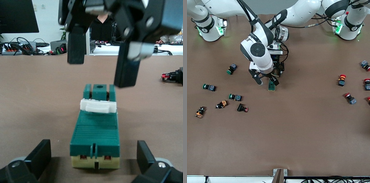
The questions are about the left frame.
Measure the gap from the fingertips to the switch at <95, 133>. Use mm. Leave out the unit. 37
